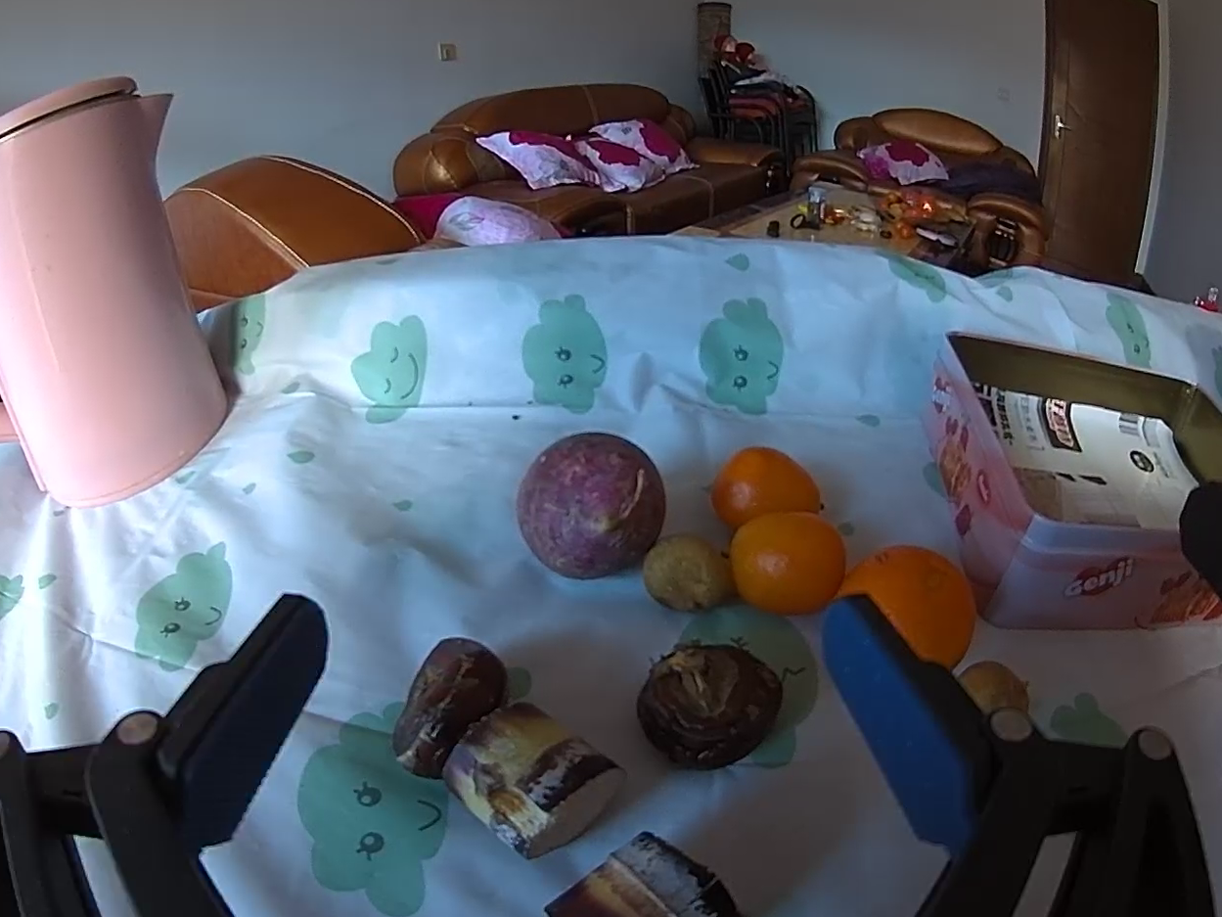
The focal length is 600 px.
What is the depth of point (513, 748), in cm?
12.3
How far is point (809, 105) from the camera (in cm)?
355.8
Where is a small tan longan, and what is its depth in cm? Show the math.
Position in the image: (687, 573)
Endpoints: (644, 583), (728, 563)
Size in the image = sqrt((728 - 644)**2 + (583 - 563)**2) = 86 px
Real size ~ 2.8 cm
Depth = focal length * real size / size in the image = 600 * 2.8 / 86 = 19.5 cm
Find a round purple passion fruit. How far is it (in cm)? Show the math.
Position in the image: (590, 504)
Endpoints: (517, 517), (665, 493)
Size in the image = sqrt((665 - 517)**2 + (517 - 493)**2) = 150 px
Real size ~ 4.9 cm
Depth = focal length * real size / size in the image = 600 * 4.9 / 150 = 19.6 cm
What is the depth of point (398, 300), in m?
0.32
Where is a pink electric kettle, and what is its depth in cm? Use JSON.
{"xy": [71, 298], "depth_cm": 21.2}
